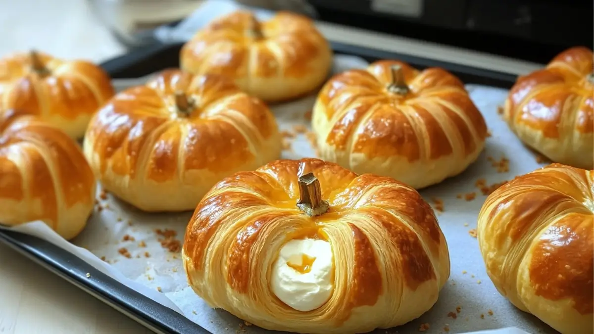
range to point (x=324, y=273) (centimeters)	36.2
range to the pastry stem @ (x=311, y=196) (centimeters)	37.6
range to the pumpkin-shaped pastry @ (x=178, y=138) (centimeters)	45.9
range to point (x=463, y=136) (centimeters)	46.2
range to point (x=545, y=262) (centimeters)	35.7
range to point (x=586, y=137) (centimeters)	44.2
